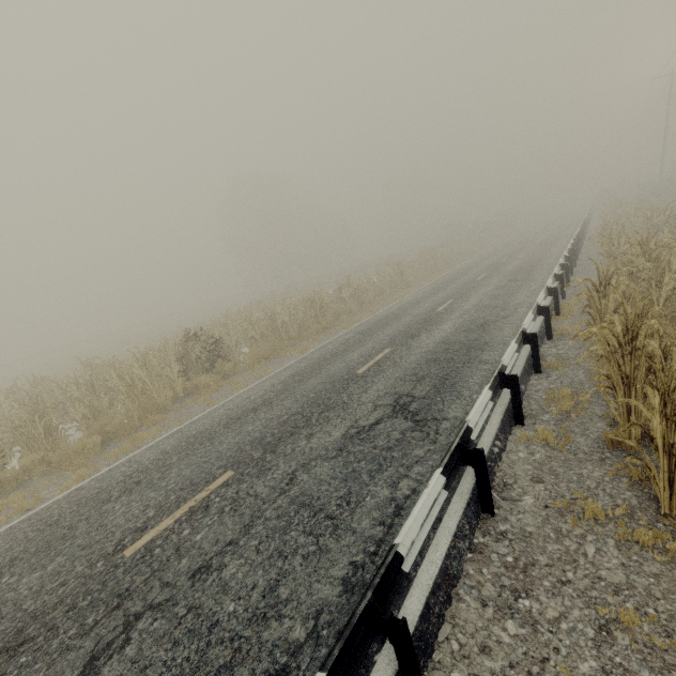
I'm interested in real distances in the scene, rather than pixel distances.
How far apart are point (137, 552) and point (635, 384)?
6.79 metres

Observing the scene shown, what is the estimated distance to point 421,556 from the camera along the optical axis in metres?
3.54

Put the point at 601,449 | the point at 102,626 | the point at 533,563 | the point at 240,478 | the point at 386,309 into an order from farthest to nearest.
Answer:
the point at 386,309 > the point at 240,478 > the point at 601,449 > the point at 102,626 > the point at 533,563

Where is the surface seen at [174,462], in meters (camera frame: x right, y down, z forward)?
(-3.22, 2.46, 6.77)

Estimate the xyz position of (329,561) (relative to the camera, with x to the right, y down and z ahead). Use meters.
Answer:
(-0.09, 2.42, 3.71)

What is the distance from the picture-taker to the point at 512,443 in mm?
5081

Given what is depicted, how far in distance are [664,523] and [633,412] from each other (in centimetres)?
150

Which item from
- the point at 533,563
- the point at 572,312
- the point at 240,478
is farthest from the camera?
the point at 572,312

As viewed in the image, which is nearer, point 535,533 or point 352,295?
point 535,533

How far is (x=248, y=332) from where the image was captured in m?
15.2

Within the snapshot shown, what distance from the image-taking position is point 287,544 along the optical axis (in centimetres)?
405

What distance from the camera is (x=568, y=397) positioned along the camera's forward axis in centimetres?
575

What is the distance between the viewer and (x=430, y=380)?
746cm

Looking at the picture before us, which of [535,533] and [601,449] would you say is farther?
[601,449]

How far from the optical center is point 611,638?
2.65m

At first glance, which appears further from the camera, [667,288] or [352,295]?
[352,295]

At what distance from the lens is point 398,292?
21793mm

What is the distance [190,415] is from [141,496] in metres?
4.20

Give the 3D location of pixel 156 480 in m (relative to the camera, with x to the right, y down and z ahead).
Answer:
(-3.30, 2.60, 6.24)

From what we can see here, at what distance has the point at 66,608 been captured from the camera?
12.9 feet

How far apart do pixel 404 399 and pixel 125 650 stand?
5.24m
